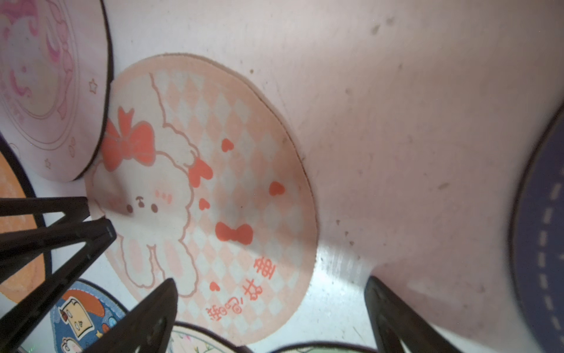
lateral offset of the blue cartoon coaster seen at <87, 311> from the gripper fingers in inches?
left 7.5 inches
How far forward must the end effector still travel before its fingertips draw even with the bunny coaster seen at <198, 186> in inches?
1.8 inches
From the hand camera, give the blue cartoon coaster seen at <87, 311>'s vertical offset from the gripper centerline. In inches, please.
down 4.5 inches
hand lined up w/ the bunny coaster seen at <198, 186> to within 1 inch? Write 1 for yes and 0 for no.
0
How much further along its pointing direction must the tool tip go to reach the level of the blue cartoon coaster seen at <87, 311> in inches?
2.2 inches
